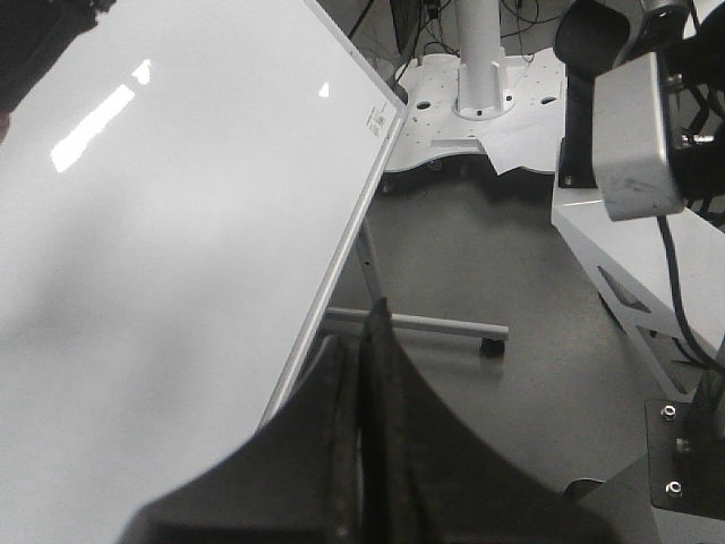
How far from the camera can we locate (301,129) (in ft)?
2.08

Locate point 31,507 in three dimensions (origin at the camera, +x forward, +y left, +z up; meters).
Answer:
(0.376, 0.224, -0.175)

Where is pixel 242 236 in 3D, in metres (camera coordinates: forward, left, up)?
(0.548, 0.119, 0.010)

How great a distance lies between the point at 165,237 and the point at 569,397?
0.98 m

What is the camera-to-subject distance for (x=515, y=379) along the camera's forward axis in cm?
124.5

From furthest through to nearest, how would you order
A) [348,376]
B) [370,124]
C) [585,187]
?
[370,124], [585,187], [348,376]

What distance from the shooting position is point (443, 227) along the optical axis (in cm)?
163.7

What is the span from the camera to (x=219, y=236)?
0.53 m

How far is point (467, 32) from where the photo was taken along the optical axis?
57.79 inches

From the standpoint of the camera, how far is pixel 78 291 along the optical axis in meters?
0.44

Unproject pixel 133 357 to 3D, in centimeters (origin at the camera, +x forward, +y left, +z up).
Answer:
(45.3, 18.7, -9.0)

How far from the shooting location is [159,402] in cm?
45.6

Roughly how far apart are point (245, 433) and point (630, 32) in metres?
0.46

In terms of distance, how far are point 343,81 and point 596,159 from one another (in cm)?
48.1

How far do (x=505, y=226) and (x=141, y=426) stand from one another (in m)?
1.30

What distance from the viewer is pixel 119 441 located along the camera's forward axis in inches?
16.87

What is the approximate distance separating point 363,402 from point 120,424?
389 mm

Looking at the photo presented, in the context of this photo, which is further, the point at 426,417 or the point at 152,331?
the point at 152,331

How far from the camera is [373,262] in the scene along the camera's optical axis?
44.80 inches

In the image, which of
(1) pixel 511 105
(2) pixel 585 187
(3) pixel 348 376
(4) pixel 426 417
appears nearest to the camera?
(4) pixel 426 417

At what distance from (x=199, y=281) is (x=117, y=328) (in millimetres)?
82

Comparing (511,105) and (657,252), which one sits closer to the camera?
(657,252)

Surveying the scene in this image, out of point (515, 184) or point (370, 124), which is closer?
point (370, 124)
